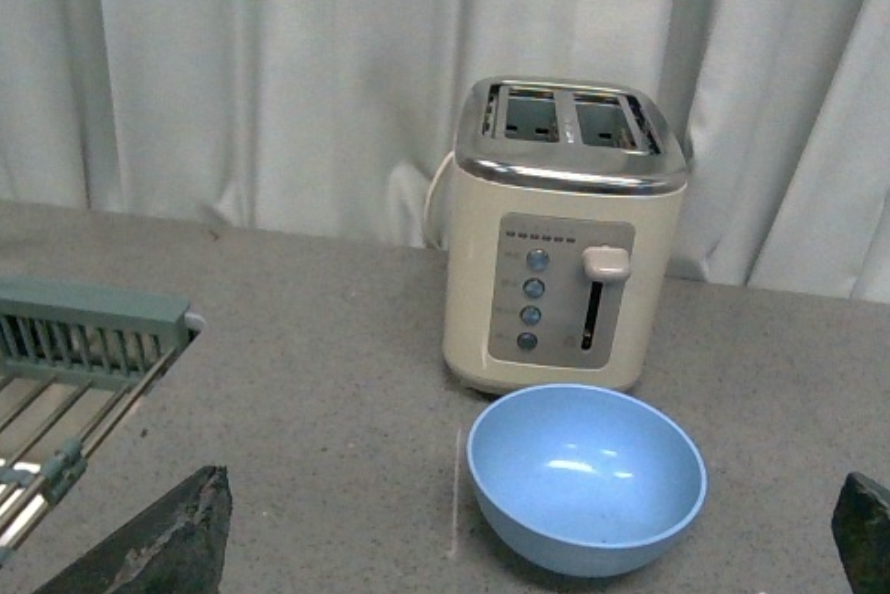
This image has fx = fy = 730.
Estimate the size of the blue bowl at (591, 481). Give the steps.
Real size ≈ 12.8 cm
Edges: (476, 480), (706, 480)
Size in the image = 706 − 476 = 230 px
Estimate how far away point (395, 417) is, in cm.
52.0
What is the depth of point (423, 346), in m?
0.600
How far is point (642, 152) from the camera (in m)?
0.481
